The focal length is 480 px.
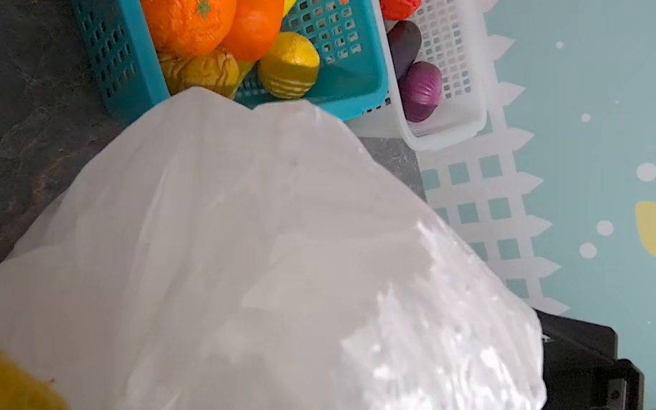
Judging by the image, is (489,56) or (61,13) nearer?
(61,13)

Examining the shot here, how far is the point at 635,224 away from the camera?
24.09 inches

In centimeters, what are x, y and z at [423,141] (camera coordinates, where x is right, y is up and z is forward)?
(10.1, 6.2, 50.6)

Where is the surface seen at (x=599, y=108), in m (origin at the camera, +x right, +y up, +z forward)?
(0.345, 0.113, 0.606)

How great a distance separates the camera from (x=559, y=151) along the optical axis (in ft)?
2.111

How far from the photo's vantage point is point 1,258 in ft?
0.932

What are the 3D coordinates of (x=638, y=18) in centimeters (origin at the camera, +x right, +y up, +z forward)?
(36.4, 20.3, 56.3)

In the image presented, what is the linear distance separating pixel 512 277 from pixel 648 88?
0.976 feet

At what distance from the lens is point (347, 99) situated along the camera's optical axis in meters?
0.412

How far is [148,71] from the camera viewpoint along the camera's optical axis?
25.9cm

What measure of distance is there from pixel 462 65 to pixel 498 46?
5.2 cm

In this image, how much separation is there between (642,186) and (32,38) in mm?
656

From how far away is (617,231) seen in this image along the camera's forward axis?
2.053 feet

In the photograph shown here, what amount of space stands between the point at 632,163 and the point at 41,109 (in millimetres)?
635

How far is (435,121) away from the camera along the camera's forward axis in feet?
2.249

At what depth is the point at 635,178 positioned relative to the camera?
0.600 metres

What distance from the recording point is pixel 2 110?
297 millimetres

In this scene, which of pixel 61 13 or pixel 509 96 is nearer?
pixel 61 13

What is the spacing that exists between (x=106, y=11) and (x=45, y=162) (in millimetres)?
98

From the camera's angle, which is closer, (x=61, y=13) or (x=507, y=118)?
(x=61, y=13)

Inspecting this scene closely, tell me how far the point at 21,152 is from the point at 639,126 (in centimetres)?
64.3
